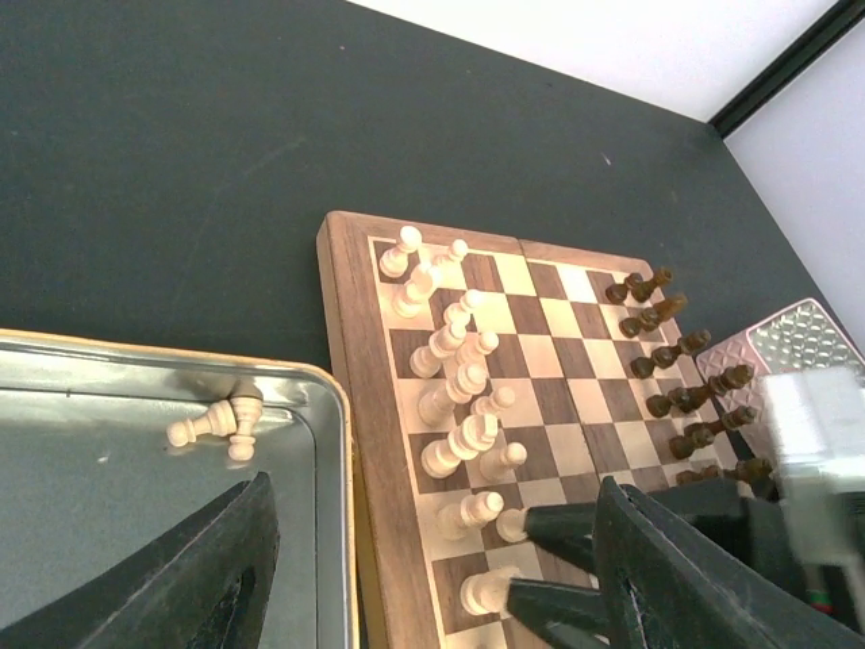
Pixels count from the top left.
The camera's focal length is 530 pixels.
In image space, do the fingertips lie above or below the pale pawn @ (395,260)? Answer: below
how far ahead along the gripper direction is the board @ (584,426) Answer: 19.7 centimetres
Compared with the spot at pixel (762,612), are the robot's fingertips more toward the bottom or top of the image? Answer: top
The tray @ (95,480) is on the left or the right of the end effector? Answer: left
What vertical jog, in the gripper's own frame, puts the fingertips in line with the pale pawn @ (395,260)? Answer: down 2.6 centimetres
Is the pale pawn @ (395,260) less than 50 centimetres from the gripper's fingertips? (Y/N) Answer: Y
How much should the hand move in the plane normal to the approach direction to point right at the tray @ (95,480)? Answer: left 14.3 centimetres, down 8.0 centimetres
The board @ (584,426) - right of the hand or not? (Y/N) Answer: Y
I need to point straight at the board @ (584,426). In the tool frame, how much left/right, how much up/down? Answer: right 8.9 centimetres, down 12.4 centimetres
